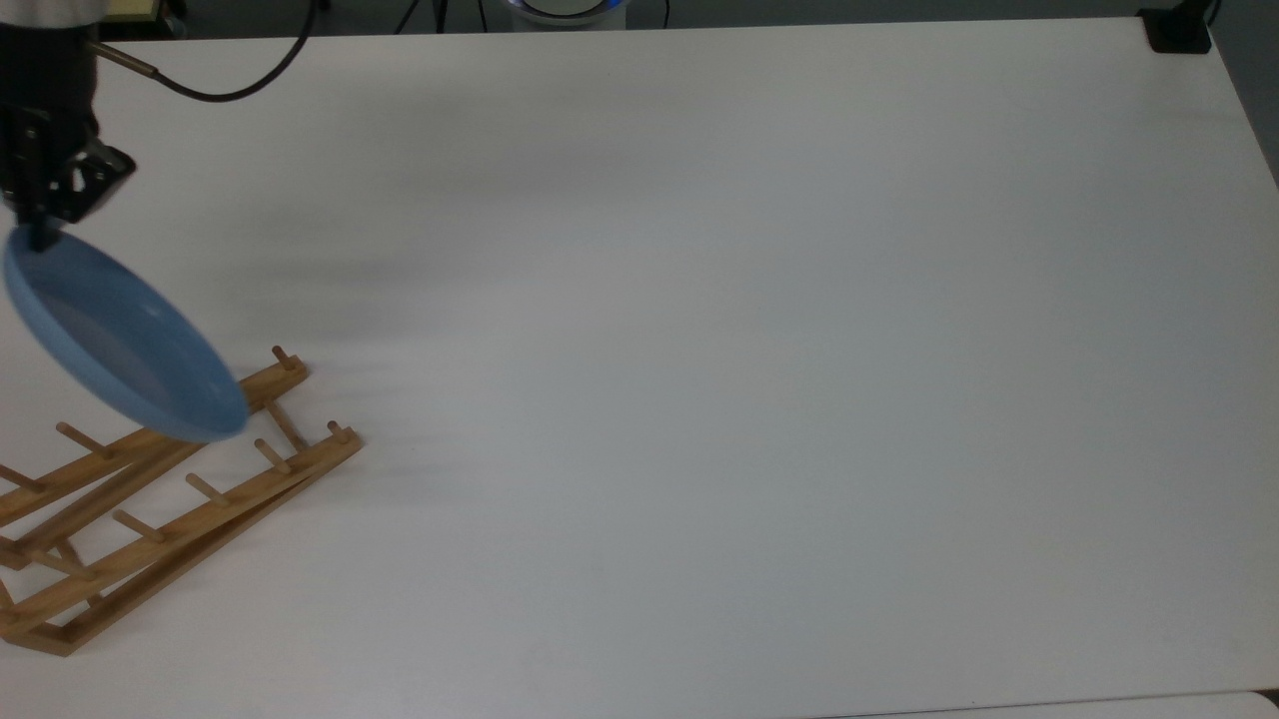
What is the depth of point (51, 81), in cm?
52.9
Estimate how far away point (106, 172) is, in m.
0.569
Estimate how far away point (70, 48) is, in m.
0.525
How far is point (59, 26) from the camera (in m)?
0.519
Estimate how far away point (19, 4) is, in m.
0.488
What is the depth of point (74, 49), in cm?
53.3
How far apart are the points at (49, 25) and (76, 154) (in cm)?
9.5
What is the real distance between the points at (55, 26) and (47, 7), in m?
0.024
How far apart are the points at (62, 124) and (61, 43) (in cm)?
5.7
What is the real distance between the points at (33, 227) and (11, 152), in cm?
5.5
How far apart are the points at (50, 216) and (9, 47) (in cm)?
13.3
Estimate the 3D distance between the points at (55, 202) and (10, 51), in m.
0.118
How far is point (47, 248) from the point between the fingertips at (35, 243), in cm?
1.8
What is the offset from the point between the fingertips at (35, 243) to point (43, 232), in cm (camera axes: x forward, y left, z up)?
-1.5, -1.6, 0.6
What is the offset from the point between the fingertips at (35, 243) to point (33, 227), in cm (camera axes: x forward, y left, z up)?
-2.3, -1.4, 0.8
